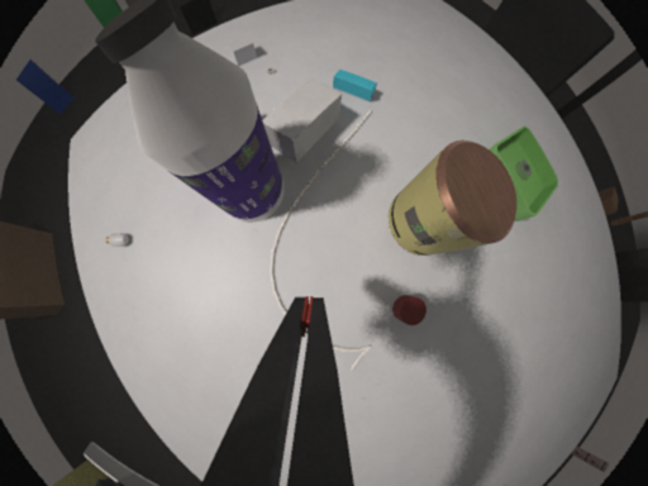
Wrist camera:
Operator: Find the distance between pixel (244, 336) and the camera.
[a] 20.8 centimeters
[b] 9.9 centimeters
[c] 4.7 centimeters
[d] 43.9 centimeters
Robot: a
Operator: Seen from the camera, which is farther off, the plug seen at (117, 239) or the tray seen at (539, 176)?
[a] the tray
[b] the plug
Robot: a
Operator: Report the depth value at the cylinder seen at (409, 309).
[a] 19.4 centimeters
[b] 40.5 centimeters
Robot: a
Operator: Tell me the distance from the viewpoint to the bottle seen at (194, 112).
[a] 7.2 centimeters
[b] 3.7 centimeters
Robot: a
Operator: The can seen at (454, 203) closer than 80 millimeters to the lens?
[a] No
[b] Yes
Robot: a
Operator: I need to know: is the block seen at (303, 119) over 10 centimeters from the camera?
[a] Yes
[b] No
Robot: a
